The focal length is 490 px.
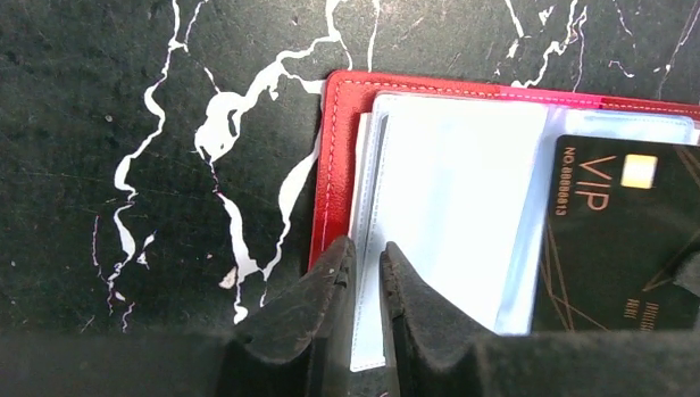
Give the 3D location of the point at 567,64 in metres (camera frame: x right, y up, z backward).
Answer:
(0.075, 0.046, -0.165)

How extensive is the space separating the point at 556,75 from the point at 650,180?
0.05 metres

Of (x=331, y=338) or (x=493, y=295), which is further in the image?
(x=493, y=295)

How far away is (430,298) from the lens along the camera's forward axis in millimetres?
97

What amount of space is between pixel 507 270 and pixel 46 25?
161mm

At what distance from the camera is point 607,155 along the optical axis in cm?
15.3

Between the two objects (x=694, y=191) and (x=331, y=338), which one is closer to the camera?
(x=331, y=338)

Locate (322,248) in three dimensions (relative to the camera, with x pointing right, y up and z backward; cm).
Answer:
(-0.9, -1.6, -16.2)

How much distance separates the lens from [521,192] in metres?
0.17

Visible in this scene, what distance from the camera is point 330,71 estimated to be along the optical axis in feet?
0.47

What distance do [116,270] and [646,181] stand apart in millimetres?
164

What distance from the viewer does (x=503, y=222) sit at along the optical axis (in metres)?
0.17

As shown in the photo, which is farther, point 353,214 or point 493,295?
point 493,295

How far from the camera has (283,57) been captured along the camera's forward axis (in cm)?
13.8

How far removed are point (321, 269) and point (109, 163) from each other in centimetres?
6.7

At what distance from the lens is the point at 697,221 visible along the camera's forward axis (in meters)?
0.15

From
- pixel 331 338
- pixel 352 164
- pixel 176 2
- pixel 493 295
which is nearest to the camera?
pixel 331 338

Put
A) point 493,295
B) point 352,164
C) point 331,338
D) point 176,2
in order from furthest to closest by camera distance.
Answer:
point 493,295 → point 352,164 → point 176,2 → point 331,338

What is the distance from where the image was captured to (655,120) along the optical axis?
0.583 ft

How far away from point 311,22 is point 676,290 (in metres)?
0.14

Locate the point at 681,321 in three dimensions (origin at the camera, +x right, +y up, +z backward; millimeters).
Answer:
(112, -41, -159)

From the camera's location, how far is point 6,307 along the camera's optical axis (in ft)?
0.47
